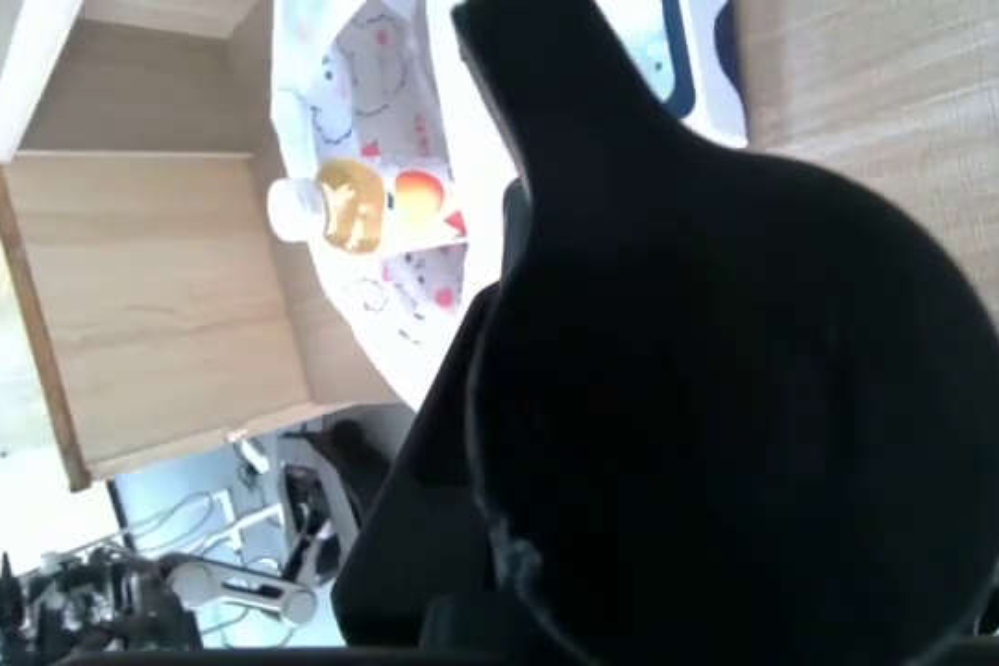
Compute the real length of the bottle at x=380, y=213. I need it in millimeters.
Answer:
120mm.
Quick check: width of the bottle at x=380, y=213 in millimeters?
Answer:
61mm.
Give me the depth of the bottle at x=380, y=213. I need it in millimeters.
Answer:
395mm.
